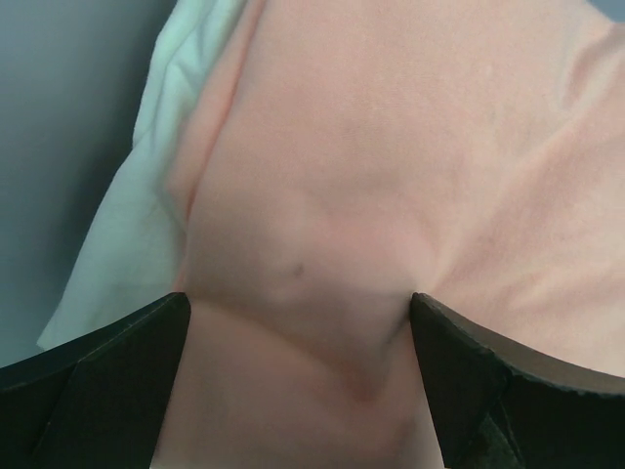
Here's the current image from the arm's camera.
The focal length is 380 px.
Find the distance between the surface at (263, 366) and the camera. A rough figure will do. 13 cm
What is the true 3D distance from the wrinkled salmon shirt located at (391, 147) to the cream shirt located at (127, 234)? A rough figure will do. 10 cm
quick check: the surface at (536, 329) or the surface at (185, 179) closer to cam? the surface at (185, 179)
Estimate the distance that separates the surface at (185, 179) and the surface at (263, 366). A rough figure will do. 7 cm
